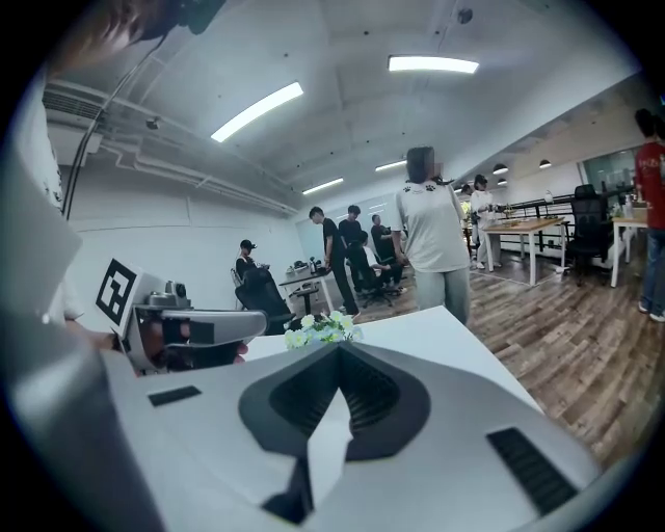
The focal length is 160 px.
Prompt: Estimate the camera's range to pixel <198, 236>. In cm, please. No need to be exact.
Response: The depth is 219 centimetres.

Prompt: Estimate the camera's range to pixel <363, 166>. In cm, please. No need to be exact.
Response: 486 centimetres.

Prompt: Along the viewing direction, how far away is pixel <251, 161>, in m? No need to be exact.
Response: Somewhere near 2.36 metres.

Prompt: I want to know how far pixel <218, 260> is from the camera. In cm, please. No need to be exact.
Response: Pixel <218, 260> sits about 253 centimetres away.

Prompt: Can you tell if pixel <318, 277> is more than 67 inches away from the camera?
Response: yes

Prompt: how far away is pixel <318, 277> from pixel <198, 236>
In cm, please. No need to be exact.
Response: Around 223 centimetres, point to point.

